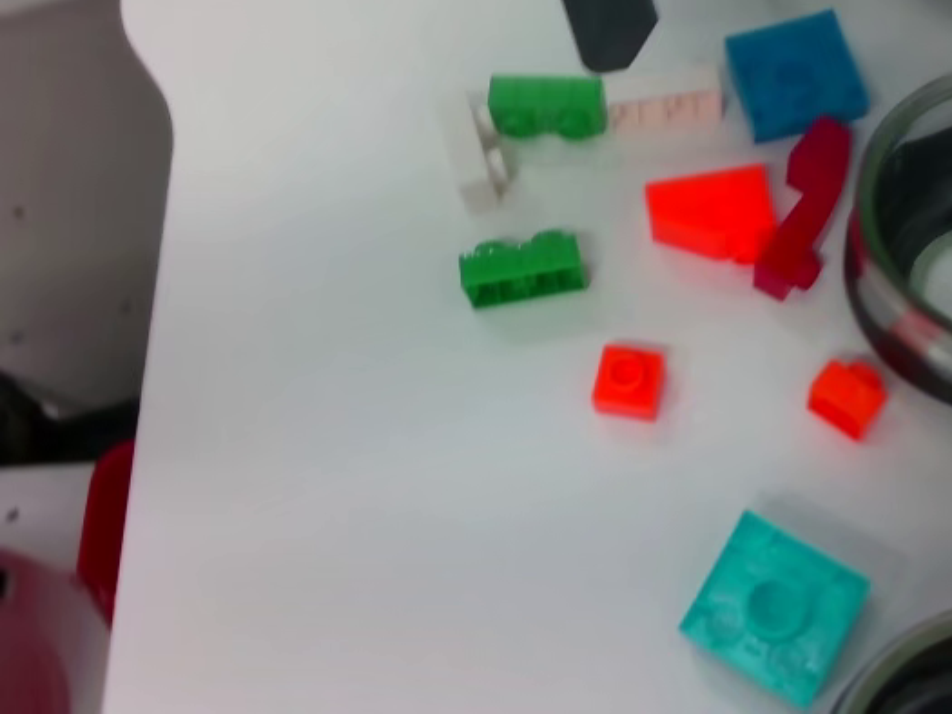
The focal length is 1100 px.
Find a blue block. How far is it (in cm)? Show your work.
Position in the image: (775, 609)
Edge pixels: (711, 573), (840, 647)
Apparent size = √((840 - 711)² + (647 - 573)²) = 149 px
Actual size ≈ 3.1 cm
Distance from the camera = focal length × actual size / apparent size = 1100 × 3.1 / 149 = 22.9 cm
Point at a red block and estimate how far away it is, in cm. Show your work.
Position in the image: (718, 216)
Edge pixels: (651, 232), (773, 210)
Apparent size = √((773 - 651)² + (232 - 210)²) = 124 px
Actual size ≈ 3.3 cm
Distance from the camera = focal length × actual size / apparent size = 1100 × 3.3 / 124 = 29.3 cm
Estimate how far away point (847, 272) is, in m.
0.260
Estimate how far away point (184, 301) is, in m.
0.307
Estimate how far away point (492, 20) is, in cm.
33.7
